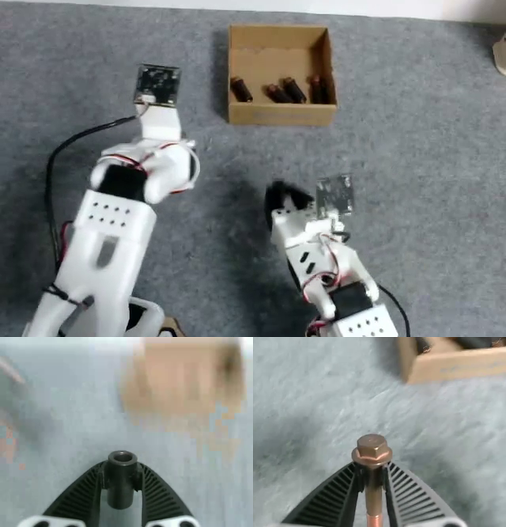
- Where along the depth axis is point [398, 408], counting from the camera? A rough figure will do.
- 24 cm
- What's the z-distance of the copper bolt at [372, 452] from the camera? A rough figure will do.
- 12 cm
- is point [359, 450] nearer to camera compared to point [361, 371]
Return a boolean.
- True
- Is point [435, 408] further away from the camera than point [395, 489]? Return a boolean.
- True
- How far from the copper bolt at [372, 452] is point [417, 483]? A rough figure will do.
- 3 cm
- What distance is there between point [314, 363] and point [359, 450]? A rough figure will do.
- 17 cm
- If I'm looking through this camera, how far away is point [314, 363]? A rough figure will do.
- 25 cm
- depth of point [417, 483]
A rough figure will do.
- 10 cm
